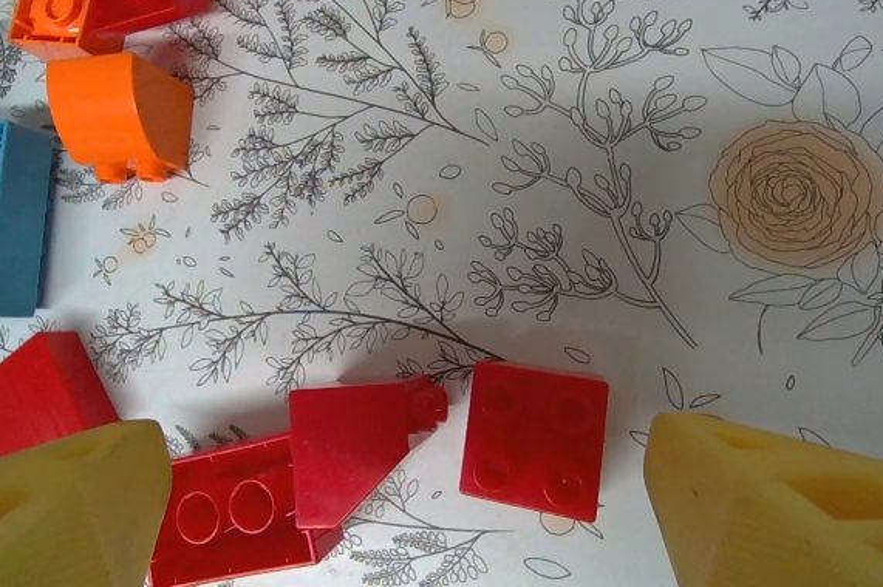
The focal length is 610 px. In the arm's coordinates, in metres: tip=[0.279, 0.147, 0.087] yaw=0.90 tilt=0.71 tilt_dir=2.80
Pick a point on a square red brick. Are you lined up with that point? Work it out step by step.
Square red brick: at (535, 439)
Where the gripper would land if lowered straight down: (467, 412)
Gap right in the picture ≈ 0.016 m
Gap up in the picture ≈ -0.006 m
Picture right, in the arm's axes = (cos(yaw), sin(yaw)) = (cos(0.90), sin(0.90)) = (0.622, 0.783)
Picture up, in the arm's axes = (-sin(yaw), cos(yaw)) = (-0.783, 0.622)
Move = gap right * picture right + gap up * picture up = 0.016 * (0.622, 0.783) + (-0.006) * (-0.783, 0.622) = (0.015, 0.009) m
New position = tip + move = (0.279, 0.147) + (0.015, 0.009) = (0.294, 0.156) m
Distance to move = sqrt(0.015^2 + 0.009^2) = 0.017 m
Lined up (within 0.02 m)? 0.017 < 0.02, so yes
